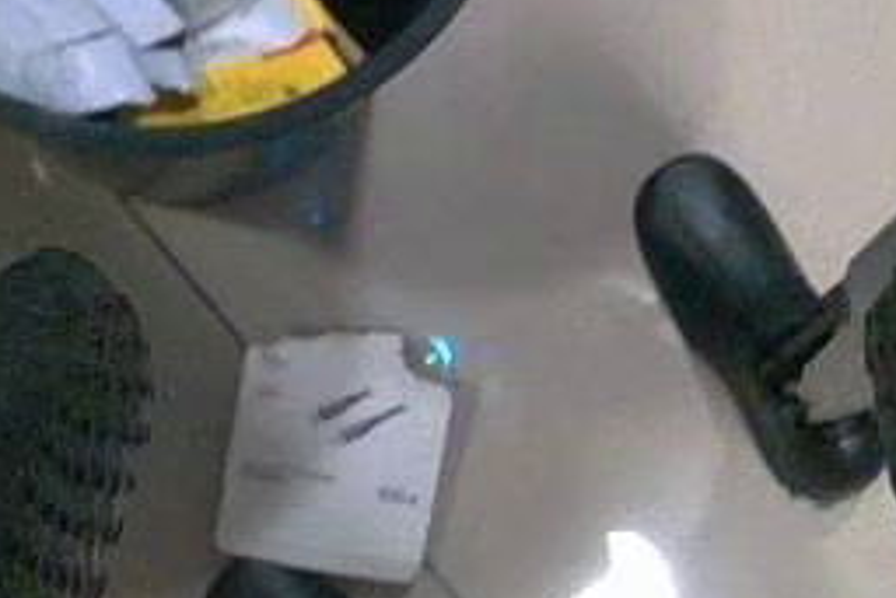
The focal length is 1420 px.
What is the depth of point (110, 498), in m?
0.089
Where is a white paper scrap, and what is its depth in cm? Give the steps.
Location: (344, 452)
Endpoints: (320, 572), (360, 334)
Span in the image = √((360 - 320)² + (572 - 334)²) = 241 px
Real span ≈ 11.2 cm
Distance = focal length × real span / span in the image = 1420 × 11.2 / 241 = 66.0 cm
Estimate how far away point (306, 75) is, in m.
0.602
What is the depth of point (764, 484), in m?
0.697
